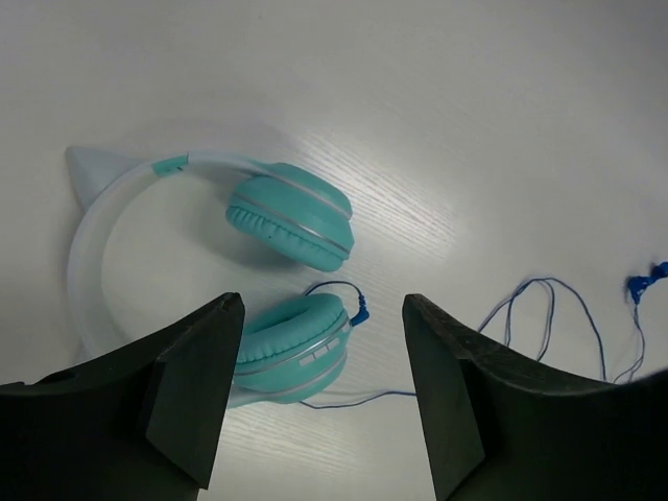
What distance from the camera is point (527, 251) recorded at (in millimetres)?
403

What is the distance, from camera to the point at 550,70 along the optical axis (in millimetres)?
396

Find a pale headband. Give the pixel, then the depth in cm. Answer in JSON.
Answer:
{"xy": [92, 235], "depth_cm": 27.4}

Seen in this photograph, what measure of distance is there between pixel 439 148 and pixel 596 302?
0.831 ft

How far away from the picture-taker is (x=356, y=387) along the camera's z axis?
0.350 meters

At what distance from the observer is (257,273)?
315mm

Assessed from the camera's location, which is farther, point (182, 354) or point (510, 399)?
point (182, 354)

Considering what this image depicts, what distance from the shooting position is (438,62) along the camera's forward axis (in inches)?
13.95

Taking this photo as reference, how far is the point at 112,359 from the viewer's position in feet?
0.285

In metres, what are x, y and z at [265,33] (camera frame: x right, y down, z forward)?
(-0.053, -0.166, 0.303)

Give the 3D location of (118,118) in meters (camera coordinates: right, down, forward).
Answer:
(-0.149, -0.094, 0.275)

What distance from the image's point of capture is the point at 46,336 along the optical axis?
27.1cm

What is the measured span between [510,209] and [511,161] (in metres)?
0.046

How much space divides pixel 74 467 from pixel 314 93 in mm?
304

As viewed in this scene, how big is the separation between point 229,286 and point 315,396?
0.117 metres

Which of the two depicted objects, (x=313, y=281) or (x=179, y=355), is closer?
(x=179, y=355)

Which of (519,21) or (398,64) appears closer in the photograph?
(398,64)

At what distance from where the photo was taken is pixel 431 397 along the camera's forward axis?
111mm
